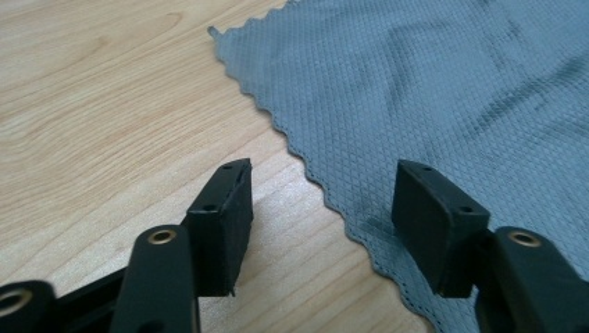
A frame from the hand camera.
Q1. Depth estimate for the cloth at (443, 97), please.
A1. Approx. 0.139 meters

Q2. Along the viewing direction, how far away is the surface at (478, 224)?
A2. Approx. 0.066 meters

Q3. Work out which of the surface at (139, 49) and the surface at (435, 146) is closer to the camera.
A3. The surface at (435, 146)

